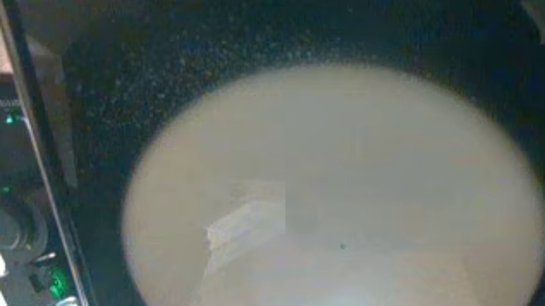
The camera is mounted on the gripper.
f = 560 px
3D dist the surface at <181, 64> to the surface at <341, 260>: 3.1 centimetres
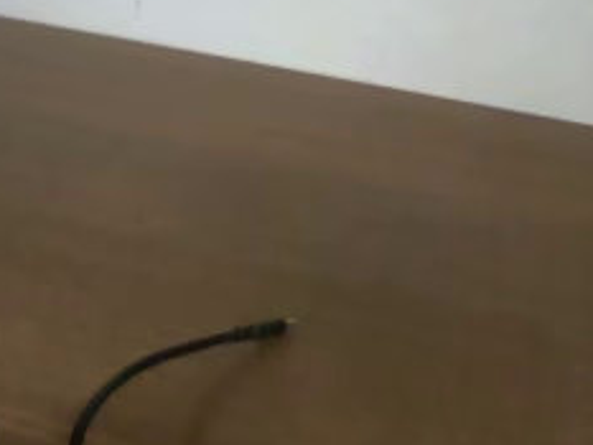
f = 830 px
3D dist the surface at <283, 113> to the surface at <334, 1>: 10.0 centimetres
